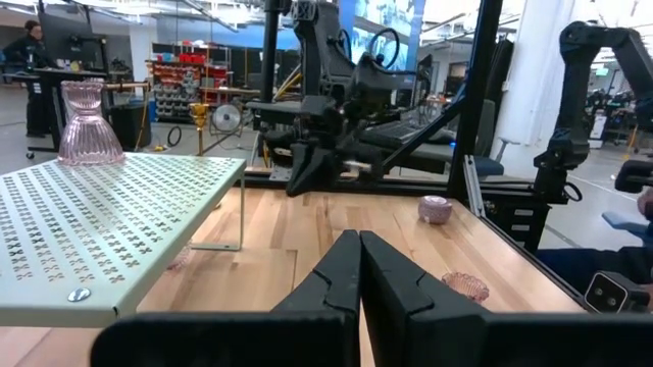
the ribbed pink cup at (89,147) L/R of the gripper = left
the ribbed pink cup at (89,147) axial distance ahead of gripper = 234 mm
